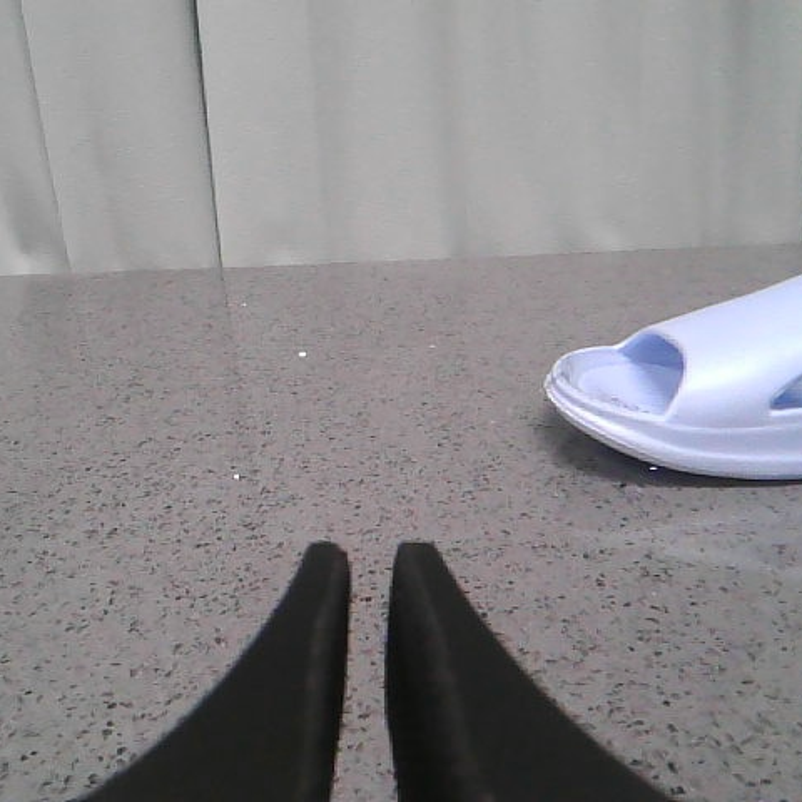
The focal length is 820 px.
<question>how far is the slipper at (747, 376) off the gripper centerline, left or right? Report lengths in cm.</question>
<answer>14.0 centimetres to the right</answer>
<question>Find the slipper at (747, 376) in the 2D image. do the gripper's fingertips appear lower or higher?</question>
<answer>lower</answer>
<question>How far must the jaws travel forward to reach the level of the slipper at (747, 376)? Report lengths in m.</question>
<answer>around 0.184 metres</answer>
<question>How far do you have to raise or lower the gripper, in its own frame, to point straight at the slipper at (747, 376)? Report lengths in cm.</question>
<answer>3.7 centimetres down</answer>
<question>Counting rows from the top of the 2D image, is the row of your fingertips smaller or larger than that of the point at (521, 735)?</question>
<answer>smaller</answer>
